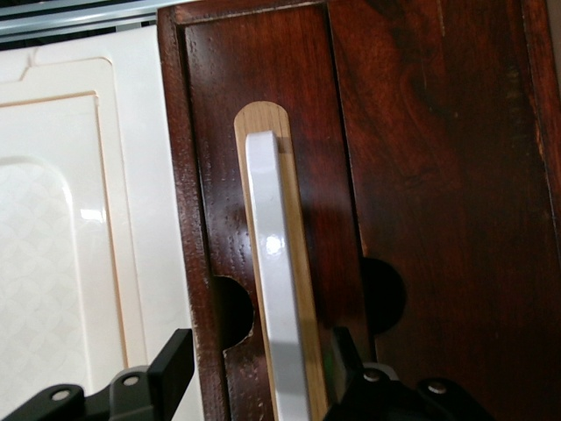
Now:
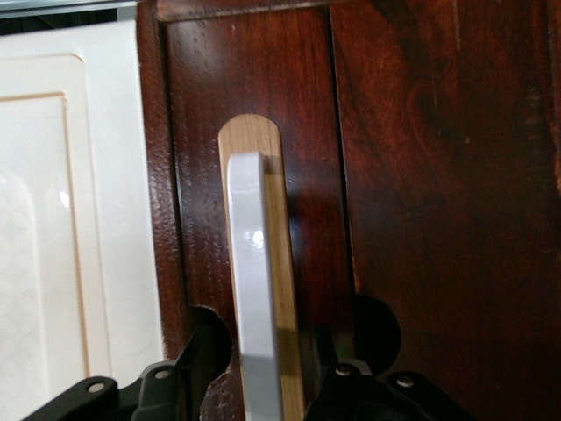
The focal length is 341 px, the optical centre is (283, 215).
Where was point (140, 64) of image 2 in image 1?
[162, 62]
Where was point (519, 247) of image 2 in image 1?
[508, 208]
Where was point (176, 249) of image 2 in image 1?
[200, 225]
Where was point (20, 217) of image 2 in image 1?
[59, 205]
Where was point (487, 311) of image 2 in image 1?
[483, 267]
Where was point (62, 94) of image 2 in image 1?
[94, 92]
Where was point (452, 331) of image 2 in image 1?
[452, 287]
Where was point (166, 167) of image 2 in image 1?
[188, 153]
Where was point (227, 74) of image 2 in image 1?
[239, 67]
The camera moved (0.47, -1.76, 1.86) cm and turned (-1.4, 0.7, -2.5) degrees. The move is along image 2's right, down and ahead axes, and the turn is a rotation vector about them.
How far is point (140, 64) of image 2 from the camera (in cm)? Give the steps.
In image 1: (162, 62)
Lens distortion: small
With the camera's turn undone = (162, 62) rotated by (1.4, -0.7, 2.5) degrees = (163, 46)
Parallax in x = 163 - 140 = 23 px
Pixels from centre = 163 - 283 = -120 px
Depth = (focal length × move right - pixels from centre × move ahead) / parallax = (341 × 0.47 - (-120) × 1.86) / 23 = (160.27 - (-223.2)) / 23 = 383.47 / 23 = 16.7 cm
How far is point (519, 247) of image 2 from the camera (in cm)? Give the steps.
In image 1: (508, 208)
Lens distortion: small
With the camera's turn undone = (508, 208) rotated by (1.4, -0.7, 2.5) degrees = (502, 209)
Parallax in y = 209 - 247 = -38 px
Pixels from centre = 209 - 215 = -6 px
Depth = (focal length × move down - pixels from centre × move ahead) / parallax = (341 × (-1.76) - (-6) × 1.86) / (-38) = (-600.16 - (-11.16)) / (-38) = -589 / (-38) = 15.5 cm
